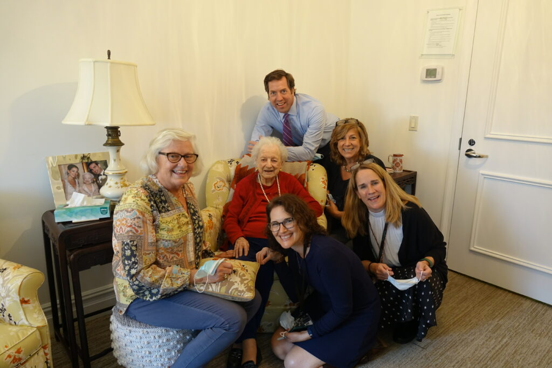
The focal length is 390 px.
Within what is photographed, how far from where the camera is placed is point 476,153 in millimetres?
2729

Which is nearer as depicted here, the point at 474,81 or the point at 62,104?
the point at 62,104

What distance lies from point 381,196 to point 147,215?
117cm

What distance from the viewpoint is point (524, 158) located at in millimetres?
2518

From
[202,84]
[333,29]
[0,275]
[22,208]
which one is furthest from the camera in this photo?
[333,29]

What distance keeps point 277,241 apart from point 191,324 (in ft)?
1.71

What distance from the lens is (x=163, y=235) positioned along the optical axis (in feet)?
5.32

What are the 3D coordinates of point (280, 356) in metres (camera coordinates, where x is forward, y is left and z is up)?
(2.00, -0.02, -0.89)

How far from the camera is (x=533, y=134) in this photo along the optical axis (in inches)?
96.7

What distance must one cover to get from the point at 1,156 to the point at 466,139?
283 cm

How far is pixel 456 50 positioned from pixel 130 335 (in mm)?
2676

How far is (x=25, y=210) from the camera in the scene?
2016mm

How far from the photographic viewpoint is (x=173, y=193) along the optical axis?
1.73m

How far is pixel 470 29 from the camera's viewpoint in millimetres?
2631

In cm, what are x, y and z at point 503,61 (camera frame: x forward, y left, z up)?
(252, -147, 79)

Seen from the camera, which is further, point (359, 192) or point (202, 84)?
point (202, 84)

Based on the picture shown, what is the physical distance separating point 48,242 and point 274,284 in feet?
3.92

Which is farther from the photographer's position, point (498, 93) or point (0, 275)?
point (498, 93)

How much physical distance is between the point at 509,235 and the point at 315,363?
1.69m

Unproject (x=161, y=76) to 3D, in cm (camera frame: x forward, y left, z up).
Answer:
(235, 69, 65)

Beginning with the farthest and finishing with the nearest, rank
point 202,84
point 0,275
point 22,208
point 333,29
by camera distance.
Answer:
point 333,29, point 202,84, point 22,208, point 0,275

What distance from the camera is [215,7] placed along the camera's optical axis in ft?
8.26

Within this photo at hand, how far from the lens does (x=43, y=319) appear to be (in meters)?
1.53
